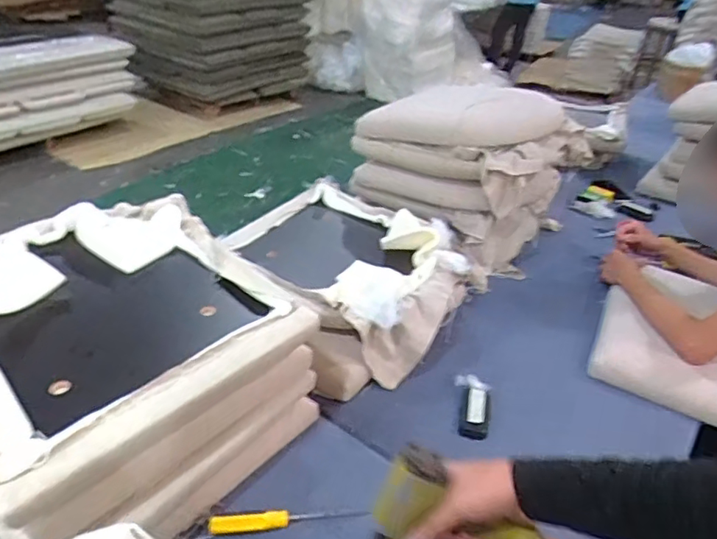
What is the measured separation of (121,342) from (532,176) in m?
0.898

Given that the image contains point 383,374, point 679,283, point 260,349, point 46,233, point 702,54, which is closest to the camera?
point 260,349

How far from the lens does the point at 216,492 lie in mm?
847

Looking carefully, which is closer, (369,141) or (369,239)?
(369,239)

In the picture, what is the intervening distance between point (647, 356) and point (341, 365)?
1.923 feet

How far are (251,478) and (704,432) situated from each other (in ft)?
2.693

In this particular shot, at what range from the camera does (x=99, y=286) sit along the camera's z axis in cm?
84.3

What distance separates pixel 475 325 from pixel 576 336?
230mm

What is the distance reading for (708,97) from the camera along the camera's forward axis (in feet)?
5.327

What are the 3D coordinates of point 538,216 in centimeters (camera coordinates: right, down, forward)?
(44.8, -13.3, 138.0)

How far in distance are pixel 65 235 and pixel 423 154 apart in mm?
800

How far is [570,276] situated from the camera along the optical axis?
1351 millimetres

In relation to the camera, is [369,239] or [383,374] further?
[369,239]

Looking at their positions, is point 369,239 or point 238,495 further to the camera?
point 369,239

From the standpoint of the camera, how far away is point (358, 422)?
984mm

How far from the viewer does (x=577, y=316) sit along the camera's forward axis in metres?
1.267

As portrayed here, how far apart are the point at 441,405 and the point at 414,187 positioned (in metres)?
0.612

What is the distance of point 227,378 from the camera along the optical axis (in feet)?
2.571

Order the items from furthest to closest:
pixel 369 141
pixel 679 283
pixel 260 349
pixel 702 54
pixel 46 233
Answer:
pixel 702 54 → pixel 369 141 → pixel 679 283 → pixel 46 233 → pixel 260 349

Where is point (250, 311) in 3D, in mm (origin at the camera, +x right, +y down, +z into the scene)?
(-163, 64, 836)

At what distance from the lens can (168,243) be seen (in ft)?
3.111

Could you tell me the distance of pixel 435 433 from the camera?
97.8cm

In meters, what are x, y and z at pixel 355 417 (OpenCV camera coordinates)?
(-0.005, 0.263, 0.990)
